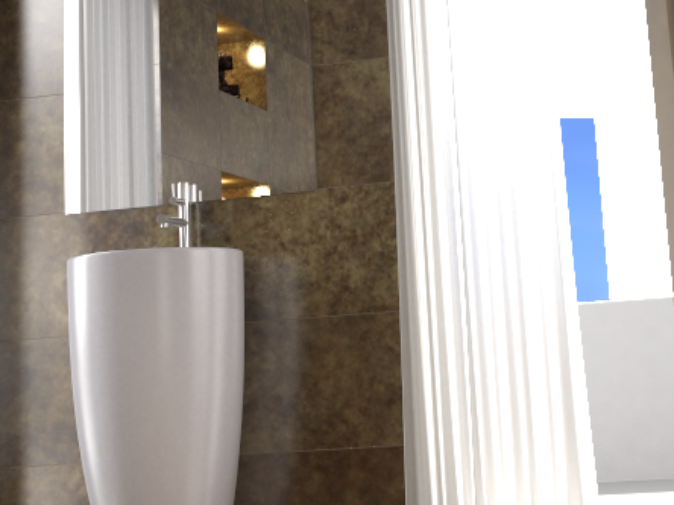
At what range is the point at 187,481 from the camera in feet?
11.3

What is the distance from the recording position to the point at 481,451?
11.6 ft

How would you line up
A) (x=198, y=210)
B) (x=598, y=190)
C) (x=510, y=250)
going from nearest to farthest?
(x=510, y=250) → (x=198, y=210) → (x=598, y=190)

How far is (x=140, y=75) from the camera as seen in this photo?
393 cm

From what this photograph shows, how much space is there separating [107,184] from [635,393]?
2.98m

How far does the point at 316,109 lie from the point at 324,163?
0.16 meters

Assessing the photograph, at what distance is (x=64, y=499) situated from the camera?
3922 mm

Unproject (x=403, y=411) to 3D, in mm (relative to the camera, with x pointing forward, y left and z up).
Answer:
(3588, -181, -419)

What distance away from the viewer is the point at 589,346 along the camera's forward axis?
19.8 ft

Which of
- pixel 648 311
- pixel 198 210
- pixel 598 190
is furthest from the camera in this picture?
pixel 598 190

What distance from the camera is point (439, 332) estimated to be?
356cm

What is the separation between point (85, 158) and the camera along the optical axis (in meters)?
3.97

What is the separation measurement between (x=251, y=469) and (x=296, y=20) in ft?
4.14

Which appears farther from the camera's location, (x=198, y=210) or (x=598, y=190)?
(x=598, y=190)

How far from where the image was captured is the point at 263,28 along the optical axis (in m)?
3.82

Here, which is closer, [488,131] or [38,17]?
[488,131]

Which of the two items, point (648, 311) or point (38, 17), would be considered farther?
point (648, 311)

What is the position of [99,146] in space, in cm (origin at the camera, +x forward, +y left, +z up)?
(395, 69, 32)

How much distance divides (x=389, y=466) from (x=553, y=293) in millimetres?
647

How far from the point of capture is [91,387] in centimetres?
345

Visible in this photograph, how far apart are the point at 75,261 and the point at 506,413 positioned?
3.91ft

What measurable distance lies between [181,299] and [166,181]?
1.87 ft

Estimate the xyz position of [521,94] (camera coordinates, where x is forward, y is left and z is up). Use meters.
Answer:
(3.57, -0.51, 0.43)
